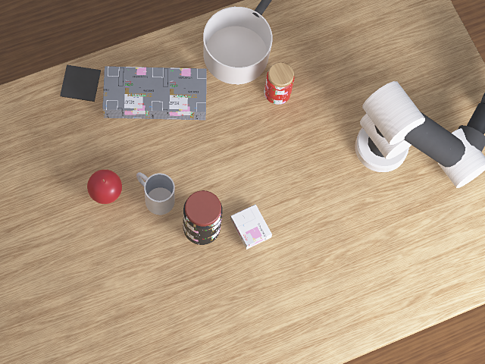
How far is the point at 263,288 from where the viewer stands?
8.547ft

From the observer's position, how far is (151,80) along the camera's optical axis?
271.7 cm

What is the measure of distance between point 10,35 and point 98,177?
1.343 m

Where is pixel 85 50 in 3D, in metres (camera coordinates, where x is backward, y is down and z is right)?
(-3.765, -0.445, -0.532)

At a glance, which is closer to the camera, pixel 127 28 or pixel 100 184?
pixel 100 184

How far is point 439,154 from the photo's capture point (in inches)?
102.27

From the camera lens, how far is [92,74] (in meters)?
2.765

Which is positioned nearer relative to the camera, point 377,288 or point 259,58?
point 377,288

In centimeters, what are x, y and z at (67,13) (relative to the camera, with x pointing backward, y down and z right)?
(-381.0, -57.8, -60.1)

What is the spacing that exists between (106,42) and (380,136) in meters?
1.467

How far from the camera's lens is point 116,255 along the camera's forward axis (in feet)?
8.572

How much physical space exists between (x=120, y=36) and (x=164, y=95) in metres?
1.143

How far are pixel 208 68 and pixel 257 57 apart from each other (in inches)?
5.07

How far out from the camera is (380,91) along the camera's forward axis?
2489 mm

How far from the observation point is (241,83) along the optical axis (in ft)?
9.113

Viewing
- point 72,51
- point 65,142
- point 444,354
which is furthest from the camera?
point 72,51

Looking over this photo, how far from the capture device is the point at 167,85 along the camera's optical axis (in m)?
2.715
